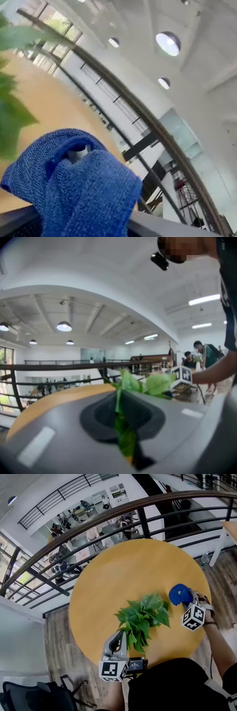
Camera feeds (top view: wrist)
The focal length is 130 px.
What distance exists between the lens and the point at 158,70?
6.178m

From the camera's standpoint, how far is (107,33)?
214.01 inches

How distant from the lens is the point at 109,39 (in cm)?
569.5

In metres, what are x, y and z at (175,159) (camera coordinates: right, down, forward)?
(0.353, 0.231, 0.780)

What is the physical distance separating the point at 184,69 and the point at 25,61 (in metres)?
6.297

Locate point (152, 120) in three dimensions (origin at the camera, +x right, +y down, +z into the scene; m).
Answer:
(0.209, 0.011, 0.836)

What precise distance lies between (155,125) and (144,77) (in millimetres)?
5983

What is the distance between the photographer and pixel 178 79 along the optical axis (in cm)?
603.1

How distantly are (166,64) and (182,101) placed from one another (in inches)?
69.62

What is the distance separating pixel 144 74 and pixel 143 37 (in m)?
1.625

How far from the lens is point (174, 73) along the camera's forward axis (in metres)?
6.031

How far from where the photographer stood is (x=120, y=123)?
274.31 inches

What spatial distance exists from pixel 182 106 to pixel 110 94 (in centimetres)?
346.3

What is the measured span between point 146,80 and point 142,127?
2220 millimetres

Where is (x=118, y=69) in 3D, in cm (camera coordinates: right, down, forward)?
(5.1, -244.6, 657.0)

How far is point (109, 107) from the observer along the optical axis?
696.9cm

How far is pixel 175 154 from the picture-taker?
2.574 feet

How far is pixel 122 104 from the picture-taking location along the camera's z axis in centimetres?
674.4
